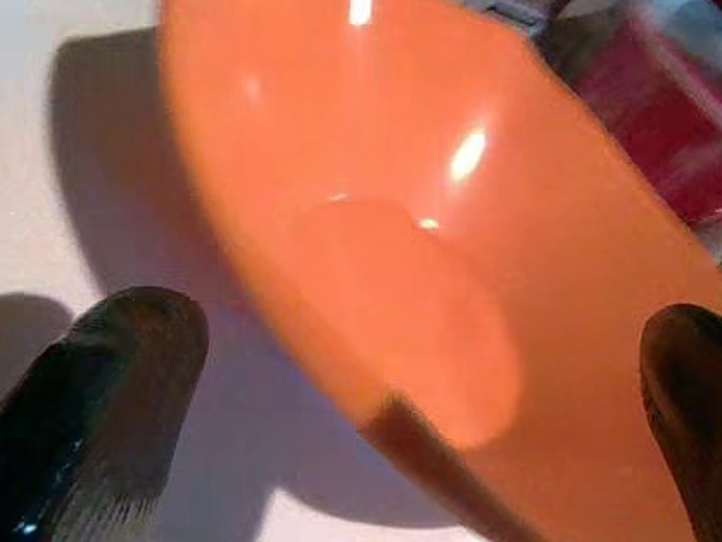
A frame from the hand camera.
* **more distant: pixel x=133, y=385 or pixel x=702, y=152:** Pixel x=702, y=152.
* **pixel x=163, y=349 distance to camera:** 8 cm.
* **lens-to-pixel x=121, y=389 distance:** 7 cm.
* **Euclidean distance pixel x=121, y=389 to pixel x=588, y=182:** 21 cm.
* **pixel x=588, y=182 distance to camera:** 25 cm.
* **measured depth of pixel x=66, y=57:** 21 cm.
* **pixel x=23, y=125 z distance from camera:** 18 cm.
